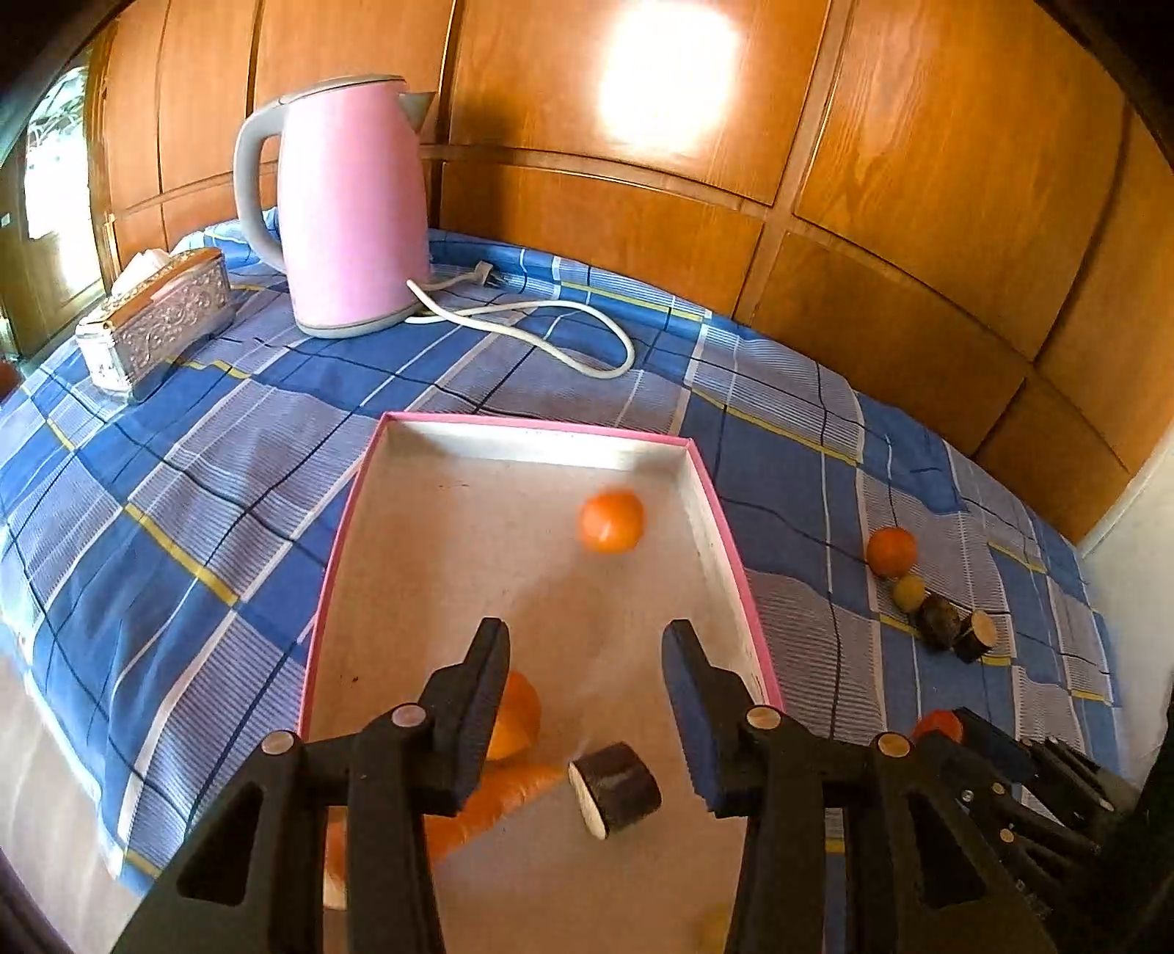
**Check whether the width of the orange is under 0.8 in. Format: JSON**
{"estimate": false}

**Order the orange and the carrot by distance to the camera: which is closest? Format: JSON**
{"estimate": "carrot"}

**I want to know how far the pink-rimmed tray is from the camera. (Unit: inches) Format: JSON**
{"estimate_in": 9.0}

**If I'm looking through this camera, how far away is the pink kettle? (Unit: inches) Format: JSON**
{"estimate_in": 10.3}

